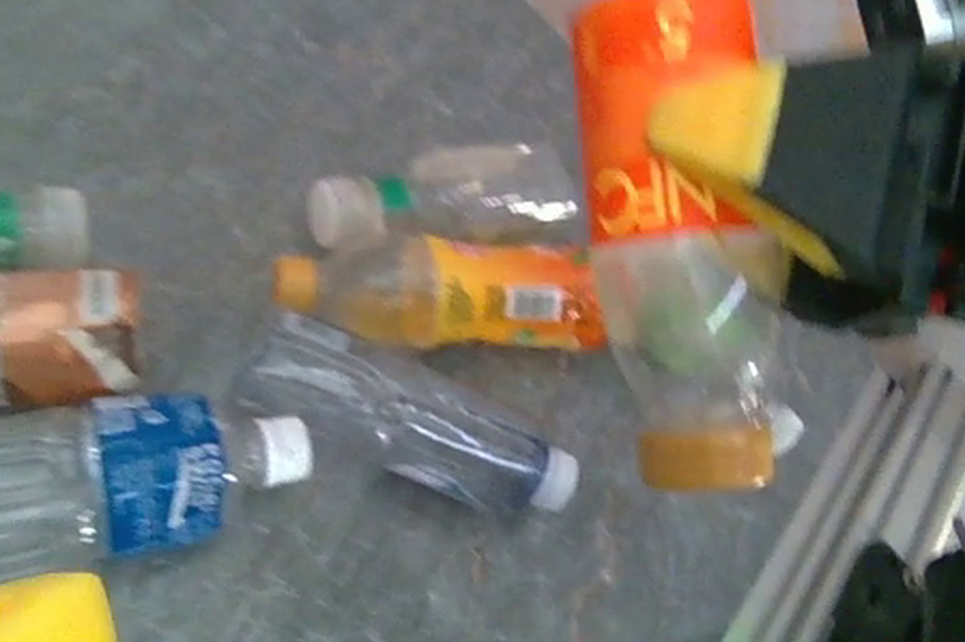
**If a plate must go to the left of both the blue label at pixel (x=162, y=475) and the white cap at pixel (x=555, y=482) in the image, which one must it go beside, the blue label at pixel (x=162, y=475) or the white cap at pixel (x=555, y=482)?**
the blue label

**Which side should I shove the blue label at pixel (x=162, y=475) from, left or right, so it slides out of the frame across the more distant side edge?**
left

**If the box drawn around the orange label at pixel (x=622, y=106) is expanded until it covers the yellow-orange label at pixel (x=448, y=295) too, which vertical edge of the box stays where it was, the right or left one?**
right

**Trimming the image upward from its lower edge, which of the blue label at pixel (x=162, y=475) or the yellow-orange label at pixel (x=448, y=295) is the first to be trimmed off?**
the blue label

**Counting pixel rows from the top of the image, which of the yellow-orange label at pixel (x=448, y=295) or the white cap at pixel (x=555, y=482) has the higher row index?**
the white cap

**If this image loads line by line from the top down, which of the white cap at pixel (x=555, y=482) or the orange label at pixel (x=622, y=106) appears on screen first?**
the orange label

